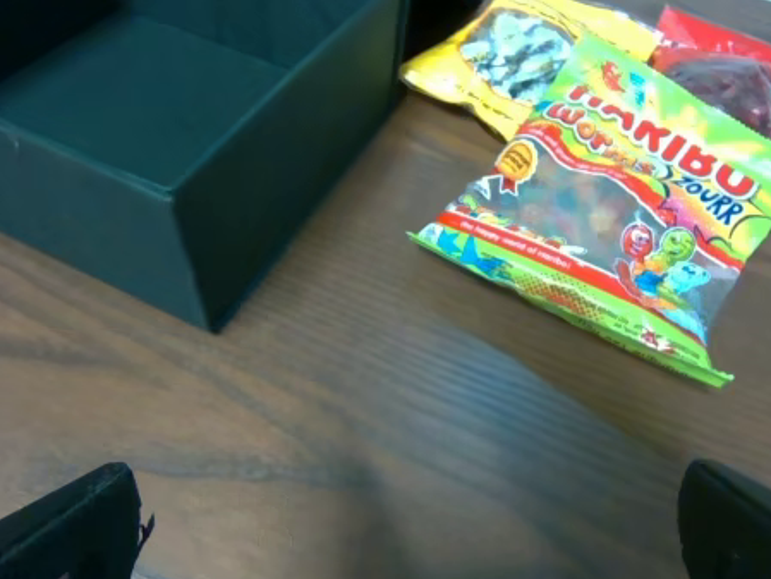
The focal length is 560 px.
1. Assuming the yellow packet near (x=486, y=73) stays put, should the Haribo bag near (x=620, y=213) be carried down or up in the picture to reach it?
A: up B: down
A
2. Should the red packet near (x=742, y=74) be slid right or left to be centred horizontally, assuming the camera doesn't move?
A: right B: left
B
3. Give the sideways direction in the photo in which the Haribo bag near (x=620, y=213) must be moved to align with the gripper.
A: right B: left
B
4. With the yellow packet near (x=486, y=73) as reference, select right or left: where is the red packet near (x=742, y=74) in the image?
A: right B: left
A
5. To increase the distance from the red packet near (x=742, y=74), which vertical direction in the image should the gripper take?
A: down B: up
A
